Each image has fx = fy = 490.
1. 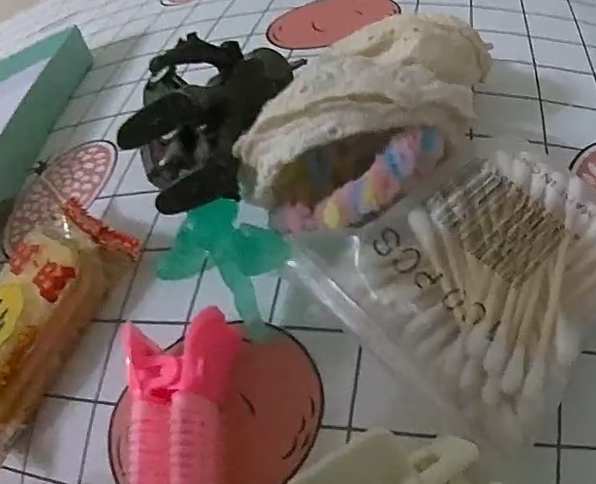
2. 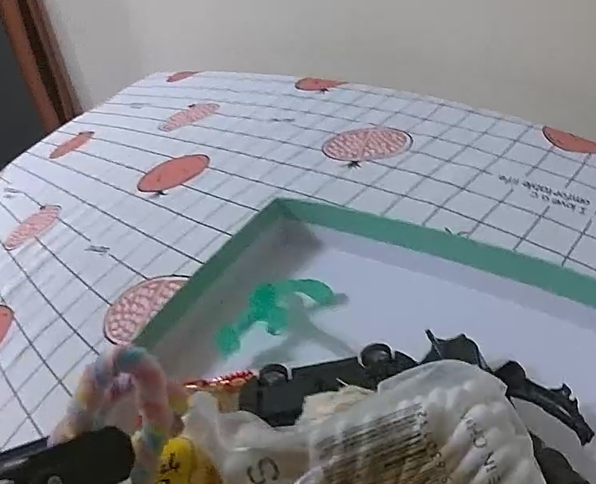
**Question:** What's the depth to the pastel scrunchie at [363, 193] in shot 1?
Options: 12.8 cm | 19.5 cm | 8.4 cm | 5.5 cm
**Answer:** 12.8 cm

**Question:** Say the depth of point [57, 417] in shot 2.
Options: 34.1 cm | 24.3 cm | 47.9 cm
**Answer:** 24.3 cm

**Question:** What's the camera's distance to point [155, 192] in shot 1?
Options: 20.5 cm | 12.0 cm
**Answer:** 20.5 cm

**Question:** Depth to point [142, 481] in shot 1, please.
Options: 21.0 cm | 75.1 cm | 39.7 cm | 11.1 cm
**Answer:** 11.1 cm

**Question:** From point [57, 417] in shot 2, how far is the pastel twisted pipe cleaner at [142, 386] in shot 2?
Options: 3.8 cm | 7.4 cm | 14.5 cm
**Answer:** 14.5 cm

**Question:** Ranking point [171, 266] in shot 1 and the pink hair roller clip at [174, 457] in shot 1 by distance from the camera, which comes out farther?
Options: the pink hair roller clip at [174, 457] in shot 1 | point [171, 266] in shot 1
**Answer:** point [171, 266] in shot 1

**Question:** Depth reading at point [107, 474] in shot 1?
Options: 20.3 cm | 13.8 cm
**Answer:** 13.8 cm

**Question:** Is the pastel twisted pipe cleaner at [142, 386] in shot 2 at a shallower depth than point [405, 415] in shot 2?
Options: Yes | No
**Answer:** No

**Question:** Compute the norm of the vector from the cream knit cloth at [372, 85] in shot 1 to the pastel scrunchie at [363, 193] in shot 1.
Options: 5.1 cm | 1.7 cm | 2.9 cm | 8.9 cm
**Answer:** 2.9 cm

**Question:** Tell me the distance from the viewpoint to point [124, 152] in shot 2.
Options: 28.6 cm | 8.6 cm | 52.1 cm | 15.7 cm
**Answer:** 52.1 cm

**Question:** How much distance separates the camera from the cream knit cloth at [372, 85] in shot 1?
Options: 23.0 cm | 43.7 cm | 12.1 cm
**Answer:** 12.1 cm

